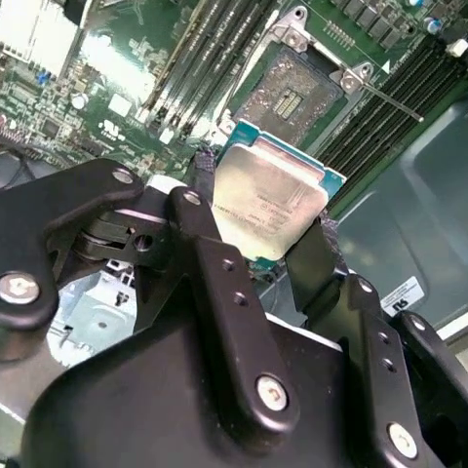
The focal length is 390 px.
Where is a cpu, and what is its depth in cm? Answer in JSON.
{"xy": [274, 200], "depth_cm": 14.4}
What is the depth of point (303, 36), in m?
0.24
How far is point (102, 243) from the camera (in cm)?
10.0
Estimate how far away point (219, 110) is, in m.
0.27
